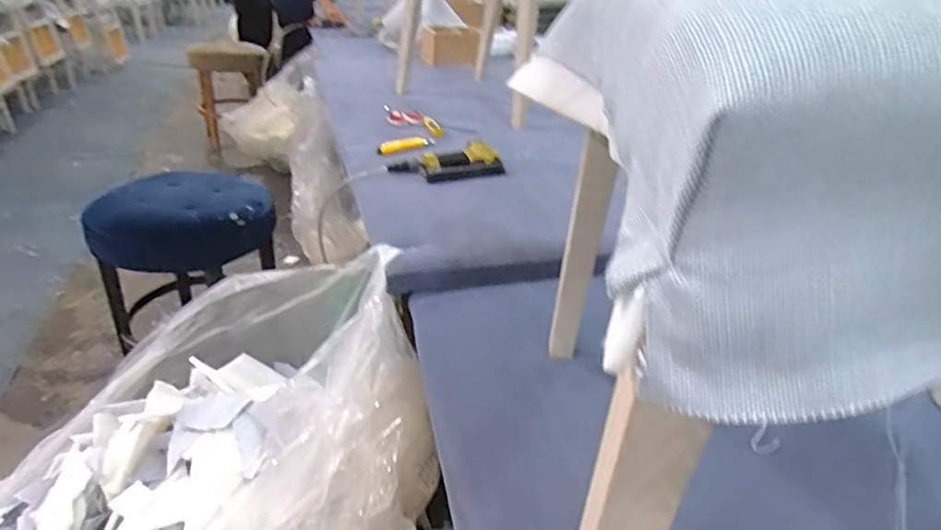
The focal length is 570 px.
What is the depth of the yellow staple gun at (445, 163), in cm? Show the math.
Edges: (387, 169), (499, 155)
Physical size ≈ 24.7 cm
Size in the image = √((499 - 387)² + (169 - 155)²) = 113 px
Distance = focal length × physical size / size in the image = 570 × 24.7 / 113 = 124.6 cm
